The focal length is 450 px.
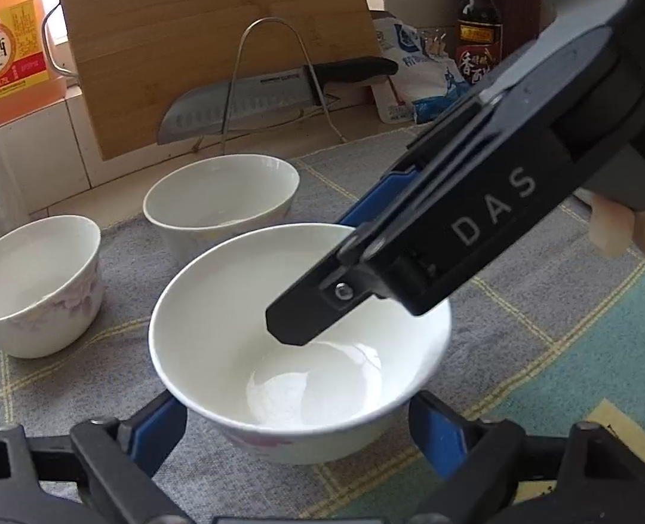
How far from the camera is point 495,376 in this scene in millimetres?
222

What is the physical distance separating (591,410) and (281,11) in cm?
46.5

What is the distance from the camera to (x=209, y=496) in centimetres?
17.3

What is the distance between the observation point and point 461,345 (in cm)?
24.1

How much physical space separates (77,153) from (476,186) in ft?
1.518

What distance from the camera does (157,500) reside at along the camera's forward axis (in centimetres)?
6.2

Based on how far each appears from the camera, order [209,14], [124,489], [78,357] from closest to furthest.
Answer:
[124,489]
[78,357]
[209,14]

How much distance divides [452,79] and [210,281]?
48.7 centimetres

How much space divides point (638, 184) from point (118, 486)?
0.148 meters

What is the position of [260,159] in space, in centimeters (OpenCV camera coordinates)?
(-4.7, -7.9, 33.5)

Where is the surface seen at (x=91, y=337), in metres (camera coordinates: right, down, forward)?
(-0.145, 0.046, 0.252)

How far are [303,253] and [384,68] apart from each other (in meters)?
0.386

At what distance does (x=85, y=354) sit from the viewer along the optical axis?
0.239 m

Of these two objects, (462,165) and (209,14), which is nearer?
(462,165)

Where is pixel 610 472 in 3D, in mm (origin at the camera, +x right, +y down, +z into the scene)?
(62, 43, 72)

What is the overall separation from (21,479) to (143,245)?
29.4 cm

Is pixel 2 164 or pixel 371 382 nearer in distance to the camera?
pixel 371 382

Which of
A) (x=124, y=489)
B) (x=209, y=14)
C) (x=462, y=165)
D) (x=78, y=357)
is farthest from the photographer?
(x=209, y=14)

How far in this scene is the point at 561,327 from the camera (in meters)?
0.249

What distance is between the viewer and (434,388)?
221 millimetres

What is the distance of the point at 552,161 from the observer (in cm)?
7.7

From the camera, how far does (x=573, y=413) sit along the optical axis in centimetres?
19.9

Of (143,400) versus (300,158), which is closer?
(143,400)
